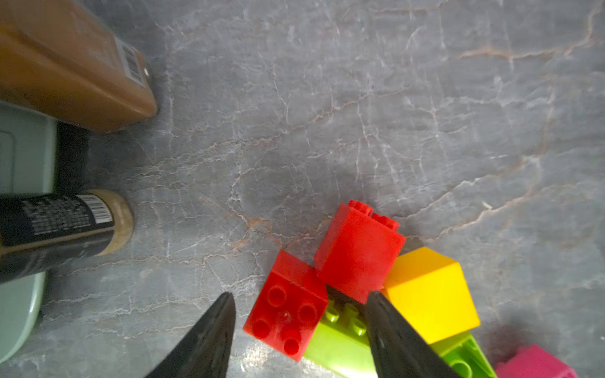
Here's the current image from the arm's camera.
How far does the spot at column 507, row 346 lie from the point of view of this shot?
136mm.
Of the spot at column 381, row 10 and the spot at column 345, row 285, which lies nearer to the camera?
The spot at column 345, row 285.
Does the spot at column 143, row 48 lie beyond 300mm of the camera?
No.
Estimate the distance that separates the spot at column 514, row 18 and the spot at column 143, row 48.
244mm.
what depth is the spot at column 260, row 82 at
142mm.
